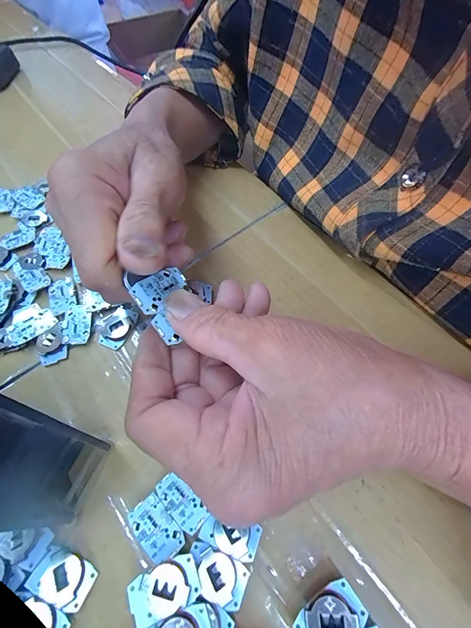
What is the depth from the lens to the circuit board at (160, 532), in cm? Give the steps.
Edges: (137, 505), (174, 556)
Physical size across the line of sight: about 3.2 cm
Size in pixels = sqrt((174 - 137)^2 + (556 - 505)^2) = 63 px
Focal length: about 290 px
Depth = focal length * physical size / size in pixels = 290 * 3.2 / 63 = 14.7 cm
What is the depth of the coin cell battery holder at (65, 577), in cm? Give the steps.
Edges: (38, 565), (88, 593)
Physical size across the line of sight: about 2.8 cm
Size in pixels = sqrt((88 - 38)^2 + (593 - 565)^2) = 57 px
Depth = focal length * physical size / size in pixels = 290 * 2.8 / 57 = 14.2 cm
